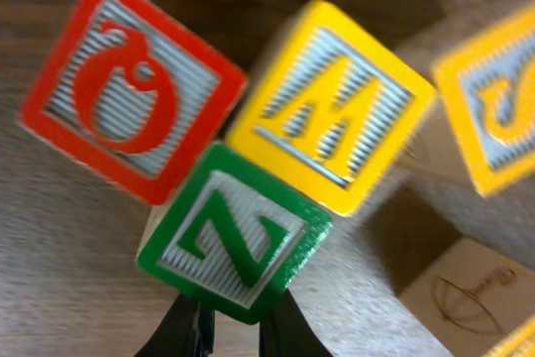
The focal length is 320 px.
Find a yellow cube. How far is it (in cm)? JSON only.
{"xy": [340, 100], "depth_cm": 6.0}
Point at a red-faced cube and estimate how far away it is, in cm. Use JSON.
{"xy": [136, 93], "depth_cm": 5.7}
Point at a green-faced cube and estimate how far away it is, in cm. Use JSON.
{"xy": [239, 231], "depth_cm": 6.3}
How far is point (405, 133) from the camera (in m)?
0.06
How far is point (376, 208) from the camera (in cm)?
10.0
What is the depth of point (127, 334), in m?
0.10
